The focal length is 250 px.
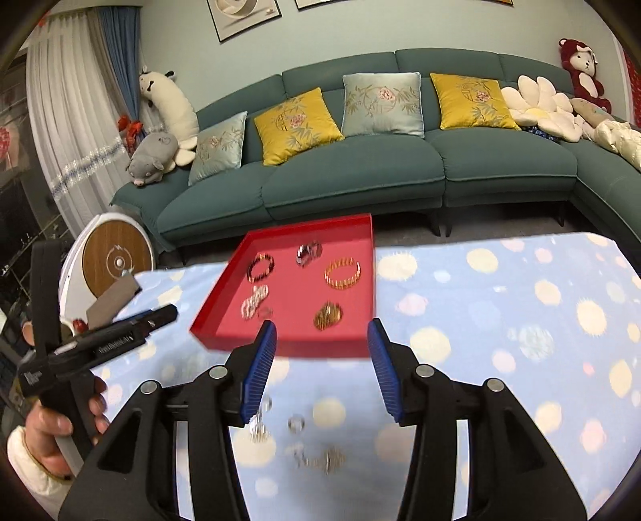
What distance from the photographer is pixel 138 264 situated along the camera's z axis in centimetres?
106.5

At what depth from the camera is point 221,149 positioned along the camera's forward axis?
4.032ft

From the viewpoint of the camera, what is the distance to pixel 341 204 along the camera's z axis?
889mm

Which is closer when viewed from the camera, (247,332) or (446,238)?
(247,332)

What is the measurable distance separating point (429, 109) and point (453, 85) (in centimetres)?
20.4

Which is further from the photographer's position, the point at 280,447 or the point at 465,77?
the point at 465,77

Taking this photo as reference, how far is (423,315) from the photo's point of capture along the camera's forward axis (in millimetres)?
280

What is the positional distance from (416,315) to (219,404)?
0.881 feet

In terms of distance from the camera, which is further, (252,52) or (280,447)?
(252,52)

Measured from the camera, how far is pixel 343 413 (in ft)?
0.705

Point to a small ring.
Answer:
[297,423]

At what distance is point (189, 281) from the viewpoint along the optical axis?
1.566ft

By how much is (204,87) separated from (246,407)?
2.042 meters

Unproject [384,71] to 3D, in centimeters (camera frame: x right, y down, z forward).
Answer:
(37.1, -109.4, 108.4)

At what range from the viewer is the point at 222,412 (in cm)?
6.2

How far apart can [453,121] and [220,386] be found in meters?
1.285

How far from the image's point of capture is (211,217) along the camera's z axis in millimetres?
1029

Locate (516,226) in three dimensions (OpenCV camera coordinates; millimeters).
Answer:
(911, -156, 876)
